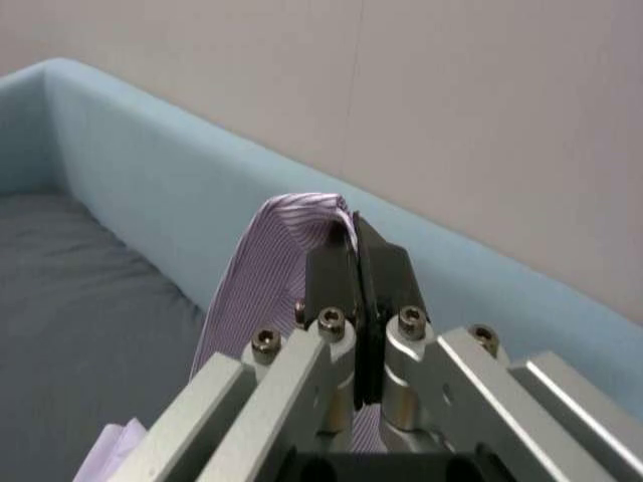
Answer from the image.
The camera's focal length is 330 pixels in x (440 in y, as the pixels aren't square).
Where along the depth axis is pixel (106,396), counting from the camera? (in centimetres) It's roughly 66.4 cm from the lens.
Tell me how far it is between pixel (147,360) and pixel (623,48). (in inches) About 38.5 in, straight-line.
